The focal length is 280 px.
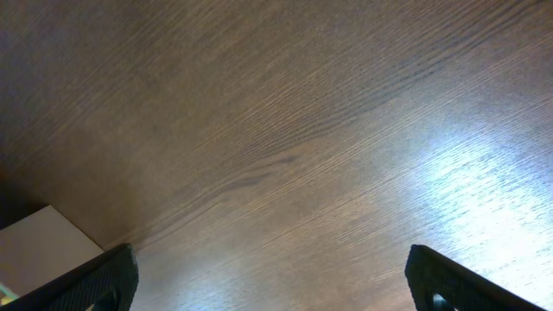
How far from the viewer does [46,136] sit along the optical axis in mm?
335

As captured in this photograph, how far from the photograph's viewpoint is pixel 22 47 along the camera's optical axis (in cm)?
30.6

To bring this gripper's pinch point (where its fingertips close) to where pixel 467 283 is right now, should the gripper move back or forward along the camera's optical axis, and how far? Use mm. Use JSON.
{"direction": "back", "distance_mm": 28}

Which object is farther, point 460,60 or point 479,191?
point 479,191

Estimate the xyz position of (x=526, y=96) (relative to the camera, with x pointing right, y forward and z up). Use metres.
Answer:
(0.239, 0.263, 0.055)

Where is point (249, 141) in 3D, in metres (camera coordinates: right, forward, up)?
(-0.027, 0.307, 0.014)

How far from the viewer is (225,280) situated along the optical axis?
369 millimetres

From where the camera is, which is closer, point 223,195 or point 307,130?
point 307,130

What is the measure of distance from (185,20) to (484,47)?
0.285m

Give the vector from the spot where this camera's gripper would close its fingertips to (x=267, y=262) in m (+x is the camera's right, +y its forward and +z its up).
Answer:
(-0.008, 0.257, -0.101)

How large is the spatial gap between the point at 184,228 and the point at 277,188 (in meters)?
0.132

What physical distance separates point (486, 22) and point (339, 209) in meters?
0.226

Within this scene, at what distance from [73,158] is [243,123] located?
22.0 centimetres

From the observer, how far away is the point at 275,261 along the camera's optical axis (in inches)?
13.79

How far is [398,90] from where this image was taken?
274mm

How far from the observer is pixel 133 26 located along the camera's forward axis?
285mm

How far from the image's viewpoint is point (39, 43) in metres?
0.302

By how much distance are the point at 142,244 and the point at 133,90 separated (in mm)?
199

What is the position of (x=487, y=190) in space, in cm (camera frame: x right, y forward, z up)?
(22.6, 29.3, -3.8)

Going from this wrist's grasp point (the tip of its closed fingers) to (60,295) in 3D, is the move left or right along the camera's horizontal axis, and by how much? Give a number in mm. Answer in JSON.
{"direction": "left", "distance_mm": 47}

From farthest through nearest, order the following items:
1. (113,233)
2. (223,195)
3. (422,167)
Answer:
(113,233) → (223,195) → (422,167)

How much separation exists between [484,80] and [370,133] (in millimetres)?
114

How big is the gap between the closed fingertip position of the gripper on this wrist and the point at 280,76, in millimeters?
220

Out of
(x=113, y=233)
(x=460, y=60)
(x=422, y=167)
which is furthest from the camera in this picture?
(x=113, y=233)

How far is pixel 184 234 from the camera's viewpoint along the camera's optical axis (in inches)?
13.95

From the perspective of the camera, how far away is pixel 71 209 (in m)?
0.364

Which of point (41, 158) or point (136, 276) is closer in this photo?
point (136, 276)
